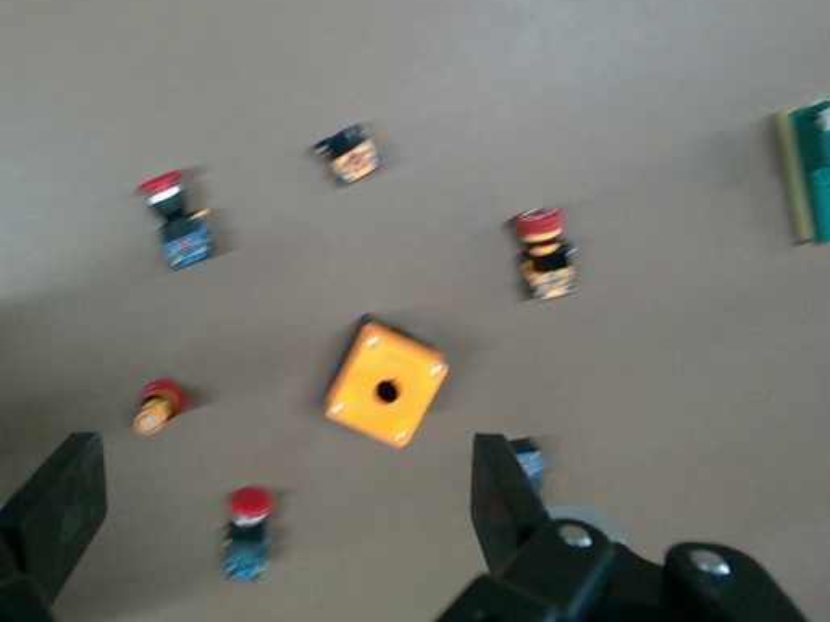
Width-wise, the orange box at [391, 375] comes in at 8 centimetres.
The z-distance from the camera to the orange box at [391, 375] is 51 centimetres.
